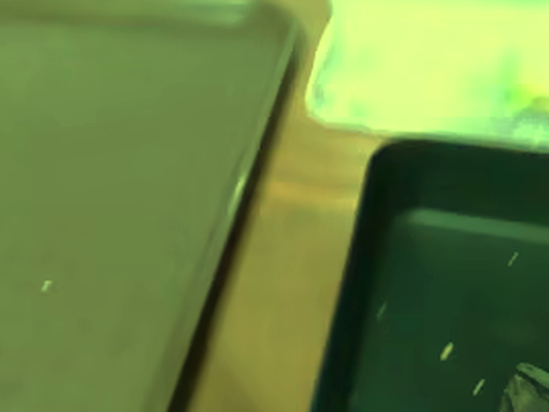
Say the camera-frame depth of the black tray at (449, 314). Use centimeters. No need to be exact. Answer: Around 29 centimeters
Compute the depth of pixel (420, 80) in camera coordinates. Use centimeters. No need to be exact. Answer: Around 40 centimeters
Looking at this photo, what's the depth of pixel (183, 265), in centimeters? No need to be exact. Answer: Around 31 centimeters
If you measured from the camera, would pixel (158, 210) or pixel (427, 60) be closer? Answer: Pixel (158, 210)
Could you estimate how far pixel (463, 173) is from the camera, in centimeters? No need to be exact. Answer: Around 31 centimeters
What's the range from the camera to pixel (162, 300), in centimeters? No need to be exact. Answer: Around 29 centimeters
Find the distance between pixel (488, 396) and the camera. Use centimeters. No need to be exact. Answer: Around 26 centimeters
